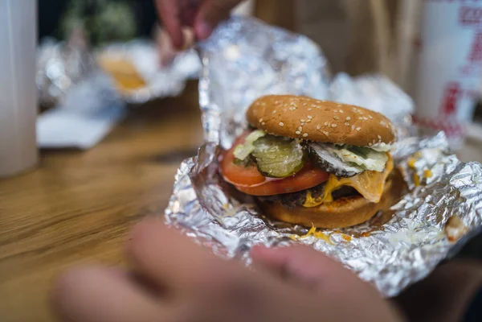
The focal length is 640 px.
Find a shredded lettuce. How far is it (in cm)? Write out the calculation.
Position in the image: (362, 157)
Edges: (333, 150), (386, 163)
Apparent size = √((386 - 333)² + (163 - 150)²) = 55 px
Physical size ≈ 3.9 cm
Distance = focal length × physical size / apparent size = 640 × 3.9 / 55 = 45.4 cm
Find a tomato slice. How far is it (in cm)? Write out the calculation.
Position in the image: (263, 183)
Edges: (221, 170), (325, 180)
Apparent size = √((325 - 221)² + (180 - 170)²) = 104 px
Physical size ≈ 7.7 cm
Distance = focal length × physical size / apparent size = 640 × 7.7 / 104 = 47.4 cm
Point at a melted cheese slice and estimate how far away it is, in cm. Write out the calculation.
Position in the image: (357, 182)
Edges: (303, 204), (393, 168)
Apparent size = √((393 - 303)² + (204 - 168)²) = 97 px
Physical size ≈ 7.0 cm
Distance = focal length × physical size / apparent size = 640 × 7.0 / 97 = 46.2 cm
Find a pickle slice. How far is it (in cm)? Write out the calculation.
Position in the image: (278, 156)
Edges: (253, 151), (304, 161)
Apparent size = √((304 - 253)² + (161 - 151)²) = 52 px
Physical size ≈ 3.7 cm
Distance = focal length × physical size / apparent size = 640 × 3.7 / 52 = 45.5 cm
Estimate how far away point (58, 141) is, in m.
0.609
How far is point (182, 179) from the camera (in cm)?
46.4
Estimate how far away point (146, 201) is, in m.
0.497
